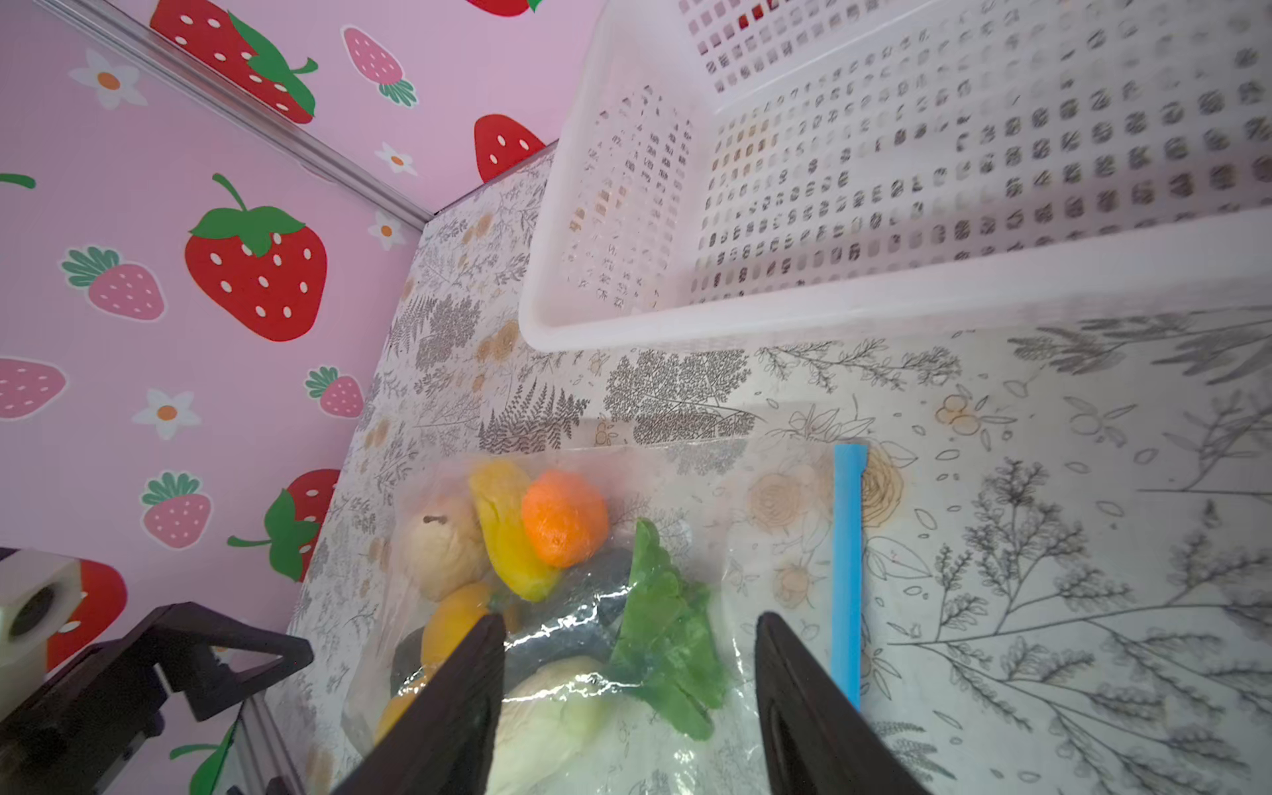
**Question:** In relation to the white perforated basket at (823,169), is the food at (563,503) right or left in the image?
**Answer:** left

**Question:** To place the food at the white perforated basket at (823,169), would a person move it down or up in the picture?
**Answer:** up

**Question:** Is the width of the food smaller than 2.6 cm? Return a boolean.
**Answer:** false

